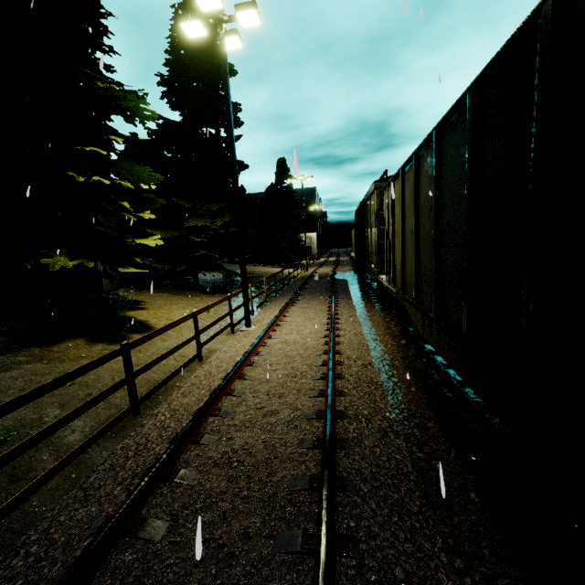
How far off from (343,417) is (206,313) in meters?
8.90

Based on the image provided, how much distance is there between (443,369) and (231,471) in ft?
13.9

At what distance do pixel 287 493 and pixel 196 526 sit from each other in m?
0.99

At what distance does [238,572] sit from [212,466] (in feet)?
4.60

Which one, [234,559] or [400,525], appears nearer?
[234,559]

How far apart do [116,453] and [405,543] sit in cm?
399

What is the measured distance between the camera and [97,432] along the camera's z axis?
14.9 ft

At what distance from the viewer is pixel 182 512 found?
10.4ft

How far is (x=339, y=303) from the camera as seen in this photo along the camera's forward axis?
13.5 m

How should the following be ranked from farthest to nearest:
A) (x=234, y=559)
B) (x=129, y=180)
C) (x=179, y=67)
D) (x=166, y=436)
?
(x=179, y=67) → (x=129, y=180) → (x=166, y=436) → (x=234, y=559)

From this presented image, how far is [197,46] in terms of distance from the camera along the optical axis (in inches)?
594

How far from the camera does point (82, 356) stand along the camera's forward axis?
675cm

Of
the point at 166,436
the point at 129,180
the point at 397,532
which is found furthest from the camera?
the point at 129,180

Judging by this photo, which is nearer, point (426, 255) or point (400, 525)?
point (400, 525)

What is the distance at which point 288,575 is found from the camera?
2.48 m

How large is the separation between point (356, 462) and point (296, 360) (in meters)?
3.59

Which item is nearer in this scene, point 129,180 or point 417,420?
point 417,420

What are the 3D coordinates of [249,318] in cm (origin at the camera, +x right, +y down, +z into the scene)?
(-155, 93, 1045)

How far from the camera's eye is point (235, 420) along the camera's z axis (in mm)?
4824

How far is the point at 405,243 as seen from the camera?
6648mm

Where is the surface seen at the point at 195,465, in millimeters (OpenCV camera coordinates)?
(-1278, 2274, 3840)

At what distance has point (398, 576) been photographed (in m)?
2.45

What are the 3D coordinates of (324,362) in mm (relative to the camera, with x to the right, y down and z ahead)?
(728, 1615, 6754)
